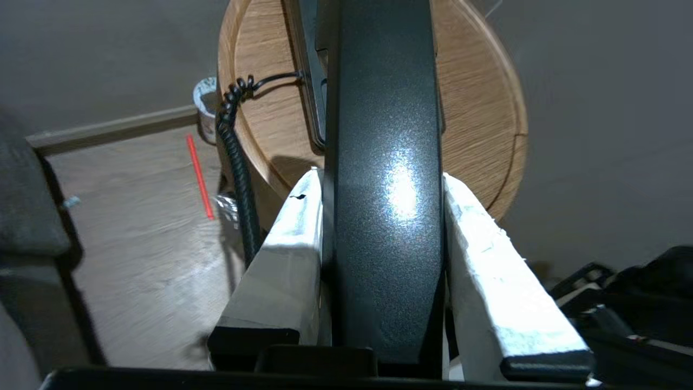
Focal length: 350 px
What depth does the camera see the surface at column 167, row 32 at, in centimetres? 59.1
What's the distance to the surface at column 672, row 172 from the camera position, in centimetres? 75.5
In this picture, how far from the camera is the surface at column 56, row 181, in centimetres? 86.3
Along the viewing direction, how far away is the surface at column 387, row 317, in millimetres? 87
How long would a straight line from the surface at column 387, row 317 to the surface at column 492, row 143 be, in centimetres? 41.9
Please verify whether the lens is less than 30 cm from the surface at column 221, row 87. no
